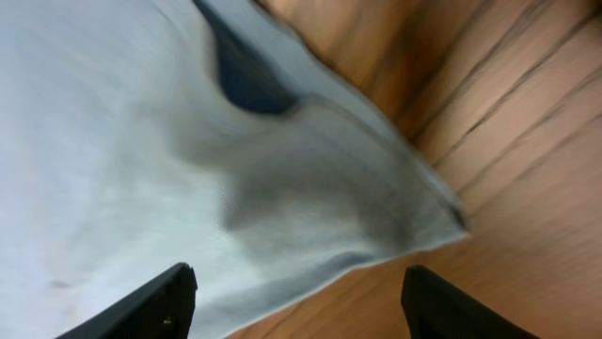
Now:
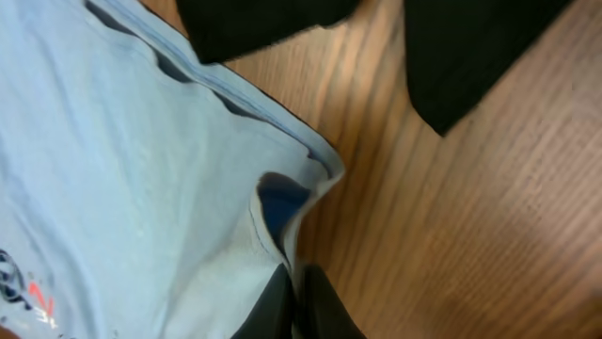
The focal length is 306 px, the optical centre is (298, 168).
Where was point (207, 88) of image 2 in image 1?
out of view
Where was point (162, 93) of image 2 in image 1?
out of view
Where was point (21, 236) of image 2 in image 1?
out of view
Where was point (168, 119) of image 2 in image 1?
out of view
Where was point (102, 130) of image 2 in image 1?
out of view
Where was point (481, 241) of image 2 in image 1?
[538, 270]
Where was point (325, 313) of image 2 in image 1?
on the gripper
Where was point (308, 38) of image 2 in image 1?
out of view
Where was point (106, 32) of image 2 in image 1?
out of view
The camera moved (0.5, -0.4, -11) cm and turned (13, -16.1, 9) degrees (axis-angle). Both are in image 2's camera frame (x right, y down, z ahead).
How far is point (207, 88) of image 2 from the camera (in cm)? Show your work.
In image 1: out of view, so can't triangulate
Estimated depth ~ 19.2 cm
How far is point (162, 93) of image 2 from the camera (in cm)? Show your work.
In image 1: out of view, so can't triangulate
Estimated depth ~ 20.5 cm
